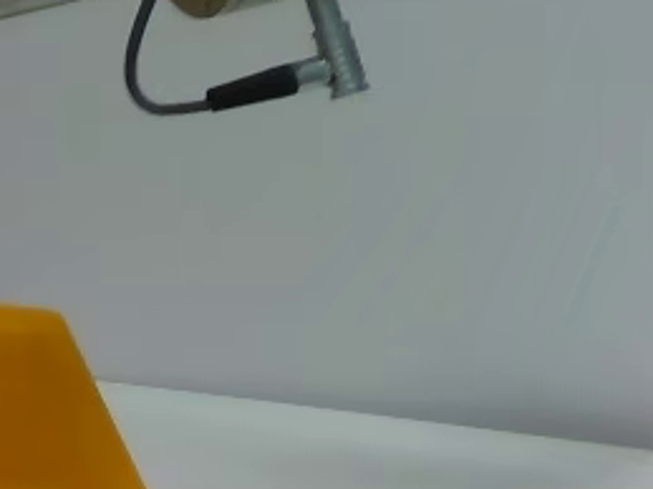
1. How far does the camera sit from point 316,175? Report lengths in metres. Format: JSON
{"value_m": 0.831}
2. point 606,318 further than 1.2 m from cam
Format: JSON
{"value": false}
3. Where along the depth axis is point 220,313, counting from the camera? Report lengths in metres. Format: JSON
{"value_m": 0.852}
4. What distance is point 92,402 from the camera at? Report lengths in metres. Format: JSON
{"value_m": 0.507}
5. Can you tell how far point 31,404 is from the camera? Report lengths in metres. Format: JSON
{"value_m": 0.510}
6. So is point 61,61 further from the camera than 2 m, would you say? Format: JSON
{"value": false}
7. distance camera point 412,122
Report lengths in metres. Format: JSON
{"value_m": 0.820}
